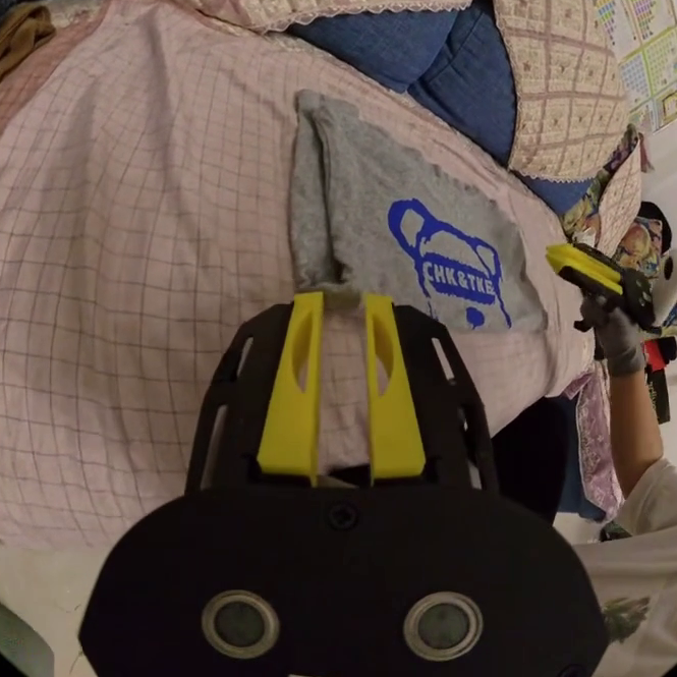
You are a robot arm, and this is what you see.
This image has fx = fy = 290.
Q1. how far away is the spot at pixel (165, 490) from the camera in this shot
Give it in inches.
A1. ~6.5 in.

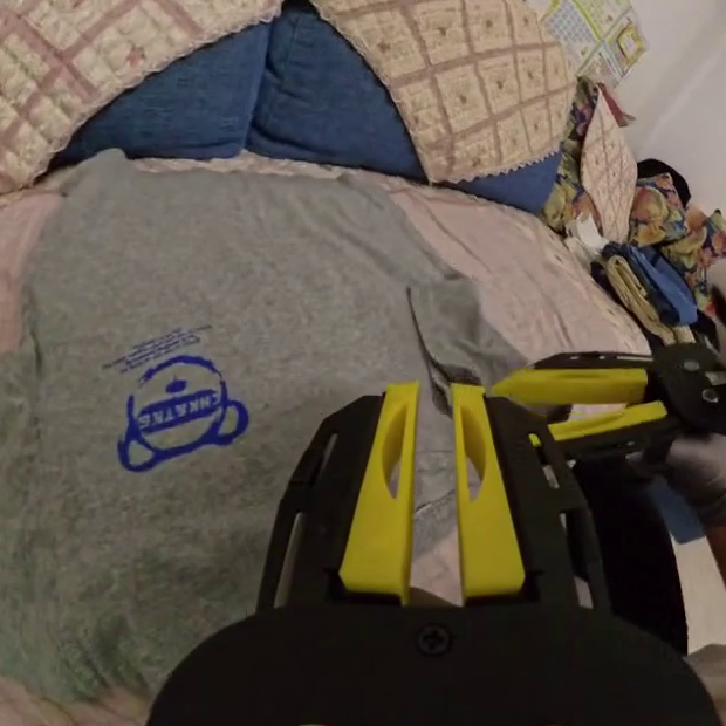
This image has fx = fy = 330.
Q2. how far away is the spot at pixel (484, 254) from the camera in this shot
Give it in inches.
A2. ~24.1 in.

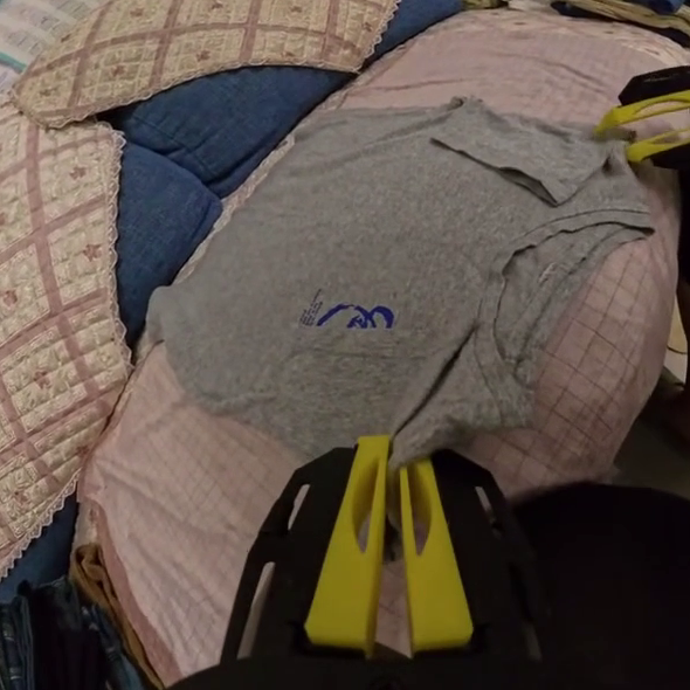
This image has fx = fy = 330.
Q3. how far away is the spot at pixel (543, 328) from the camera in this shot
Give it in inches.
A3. ~9.4 in.

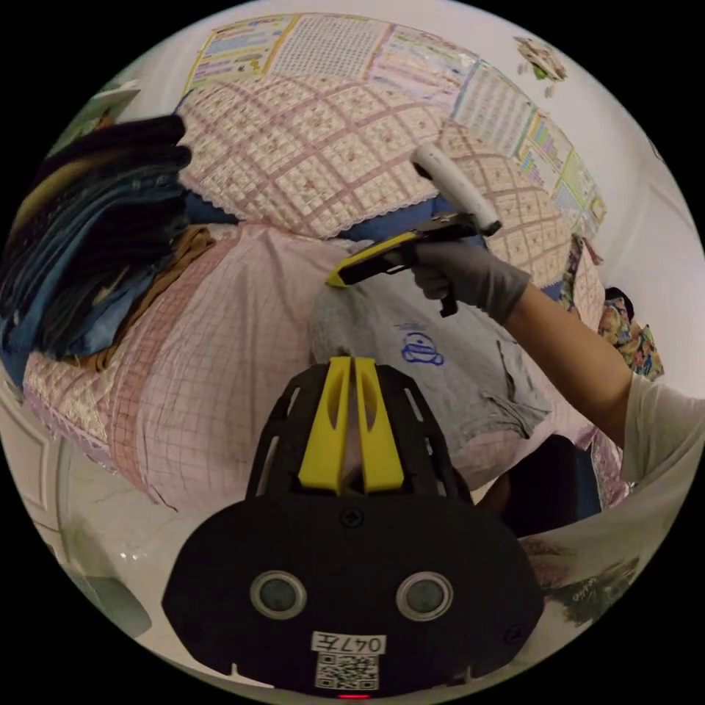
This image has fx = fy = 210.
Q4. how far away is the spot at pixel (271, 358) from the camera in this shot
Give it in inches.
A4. ~11.3 in.

